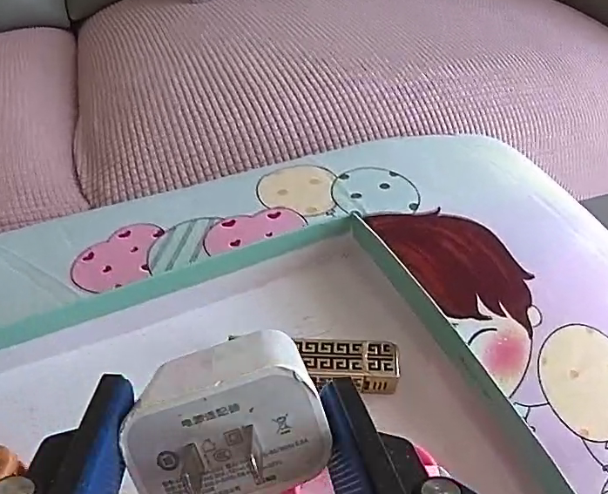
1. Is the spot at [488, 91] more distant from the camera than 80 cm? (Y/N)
N
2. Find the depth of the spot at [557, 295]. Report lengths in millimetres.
281 mm
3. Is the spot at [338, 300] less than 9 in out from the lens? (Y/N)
N
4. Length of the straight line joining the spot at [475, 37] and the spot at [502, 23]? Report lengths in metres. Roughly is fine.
0.08 m
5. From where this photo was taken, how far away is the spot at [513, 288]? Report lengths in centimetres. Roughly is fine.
29 cm
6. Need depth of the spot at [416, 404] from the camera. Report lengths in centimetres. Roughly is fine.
24 cm
